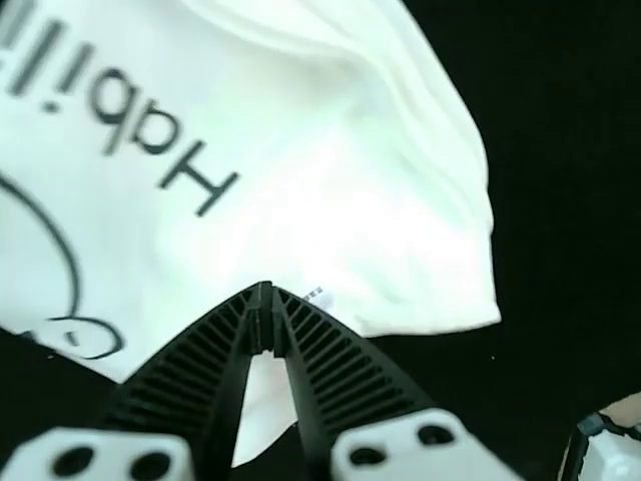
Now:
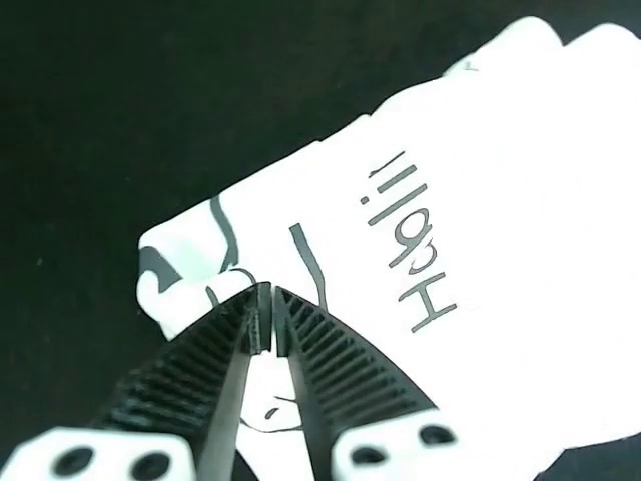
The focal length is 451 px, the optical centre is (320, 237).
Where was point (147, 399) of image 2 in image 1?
on the gripper
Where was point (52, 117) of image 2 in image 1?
out of view
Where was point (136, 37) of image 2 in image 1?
out of view
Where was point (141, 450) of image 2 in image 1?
on the gripper
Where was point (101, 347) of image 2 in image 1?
out of view
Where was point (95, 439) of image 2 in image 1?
on the gripper
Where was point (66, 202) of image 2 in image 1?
out of view
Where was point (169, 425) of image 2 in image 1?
on the gripper
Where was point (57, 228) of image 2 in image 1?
out of view
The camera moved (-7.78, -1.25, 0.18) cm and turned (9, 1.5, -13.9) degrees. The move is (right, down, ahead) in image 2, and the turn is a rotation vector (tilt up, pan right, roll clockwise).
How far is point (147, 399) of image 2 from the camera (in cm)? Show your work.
Match in image 1: it moves with the camera, so can't triangulate
Depth by eye ≈ 8.8 cm
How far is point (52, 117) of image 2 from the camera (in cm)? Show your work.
Match in image 1: out of view, so can't triangulate
Depth by eye ≈ 18.1 cm
